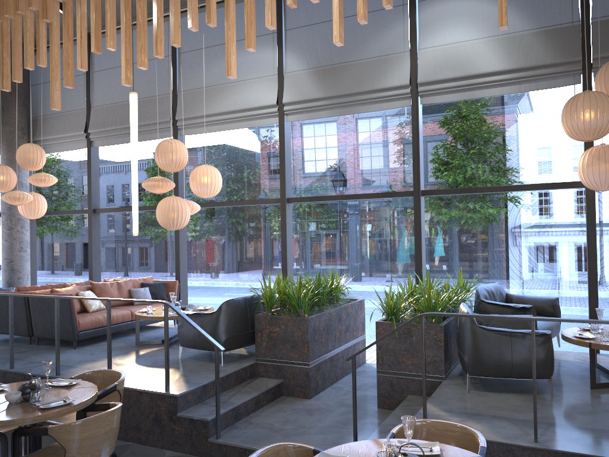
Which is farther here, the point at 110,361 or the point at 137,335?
the point at 137,335

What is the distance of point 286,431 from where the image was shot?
489 centimetres

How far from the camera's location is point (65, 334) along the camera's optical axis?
7044 mm

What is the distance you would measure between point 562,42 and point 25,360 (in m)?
7.57

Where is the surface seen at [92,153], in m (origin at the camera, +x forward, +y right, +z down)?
(9.93, -3.99, -1.40)

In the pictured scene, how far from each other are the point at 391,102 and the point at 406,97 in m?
0.23

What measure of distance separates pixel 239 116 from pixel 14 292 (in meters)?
4.19

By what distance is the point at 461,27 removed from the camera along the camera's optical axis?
6912 millimetres

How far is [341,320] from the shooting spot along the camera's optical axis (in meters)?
6.69

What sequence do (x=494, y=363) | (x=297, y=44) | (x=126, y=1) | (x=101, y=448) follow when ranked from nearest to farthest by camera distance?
(x=101, y=448) → (x=494, y=363) → (x=126, y=1) → (x=297, y=44)

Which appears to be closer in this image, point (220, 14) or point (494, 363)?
point (494, 363)

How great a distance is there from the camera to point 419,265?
7.13 metres

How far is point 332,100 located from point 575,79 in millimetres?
3163

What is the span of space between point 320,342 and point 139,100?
5.78 m

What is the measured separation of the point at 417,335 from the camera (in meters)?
5.30

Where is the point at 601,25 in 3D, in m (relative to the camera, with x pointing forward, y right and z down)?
(6.19, 3.49, -2.38)

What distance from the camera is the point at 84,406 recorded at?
4043 millimetres

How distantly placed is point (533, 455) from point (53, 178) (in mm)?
8333

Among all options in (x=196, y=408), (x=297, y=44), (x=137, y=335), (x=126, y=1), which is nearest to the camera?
(x=196, y=408)

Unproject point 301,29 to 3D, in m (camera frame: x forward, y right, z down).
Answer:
(7.97, -0.05, -3.01)

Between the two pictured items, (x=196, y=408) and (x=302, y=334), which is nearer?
(x=196, y=408)

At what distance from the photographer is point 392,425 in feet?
14.7

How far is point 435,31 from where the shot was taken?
707 cm
